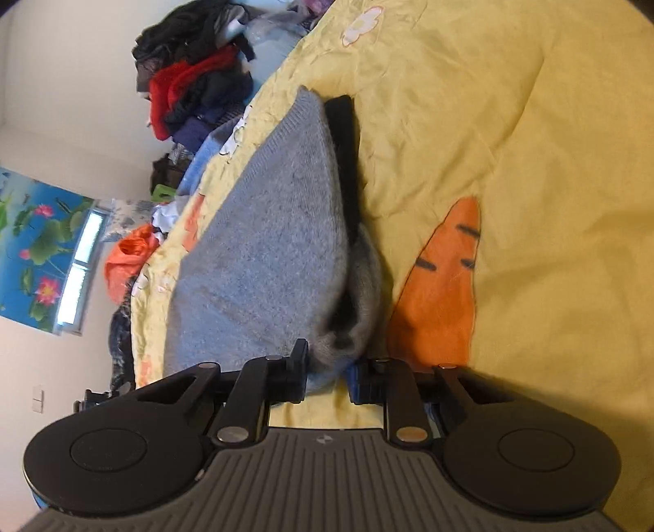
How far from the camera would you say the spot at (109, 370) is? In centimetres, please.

178.7

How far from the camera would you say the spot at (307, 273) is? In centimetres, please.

16.7

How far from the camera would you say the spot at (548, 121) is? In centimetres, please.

9.2

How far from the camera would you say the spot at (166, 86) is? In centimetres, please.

118.8

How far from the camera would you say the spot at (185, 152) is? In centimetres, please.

145.1

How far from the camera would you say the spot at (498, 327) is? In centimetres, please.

9.8

